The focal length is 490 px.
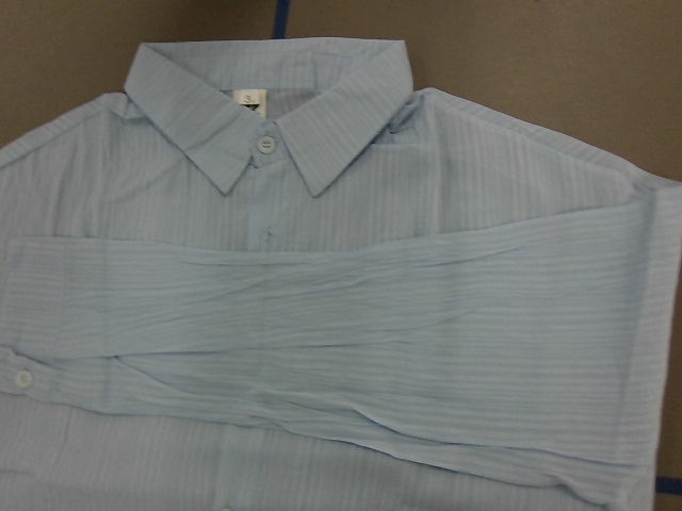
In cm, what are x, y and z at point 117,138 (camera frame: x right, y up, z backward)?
(-17.0, 8.7, -37.3)

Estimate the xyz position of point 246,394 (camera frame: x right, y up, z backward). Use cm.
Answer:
(-6.4, -9.4, -32.9)

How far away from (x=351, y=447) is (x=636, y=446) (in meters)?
0.170

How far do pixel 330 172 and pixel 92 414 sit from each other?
0.766 ft

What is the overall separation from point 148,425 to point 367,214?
0.206m

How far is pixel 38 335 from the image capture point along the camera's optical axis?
1.151ft

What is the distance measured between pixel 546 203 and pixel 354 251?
13.2 centimetres

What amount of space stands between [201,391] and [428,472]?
0.516 feet

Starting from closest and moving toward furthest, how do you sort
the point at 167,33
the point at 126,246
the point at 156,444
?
the point at 156,444 < the point at 126,246 < the point at 167,33

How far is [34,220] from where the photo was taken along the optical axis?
371 millimetres

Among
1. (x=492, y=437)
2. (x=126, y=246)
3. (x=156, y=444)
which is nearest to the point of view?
(x=492, y=437)

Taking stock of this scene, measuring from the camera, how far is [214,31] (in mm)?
378

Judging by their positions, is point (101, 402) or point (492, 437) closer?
point (492, 437)

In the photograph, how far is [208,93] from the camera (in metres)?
0.365

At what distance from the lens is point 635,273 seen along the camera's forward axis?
30.6cm

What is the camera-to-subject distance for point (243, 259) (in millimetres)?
346

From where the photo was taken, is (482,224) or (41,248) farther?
(41,248)

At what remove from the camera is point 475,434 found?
0.308 m

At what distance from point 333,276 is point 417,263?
0.189 ft

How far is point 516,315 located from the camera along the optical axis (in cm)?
31.9

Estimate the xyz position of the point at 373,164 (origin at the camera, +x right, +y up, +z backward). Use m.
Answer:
(0.022, 0.063, -0.346)

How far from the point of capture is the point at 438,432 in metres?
0.311

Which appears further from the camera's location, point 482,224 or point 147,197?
point 147,197
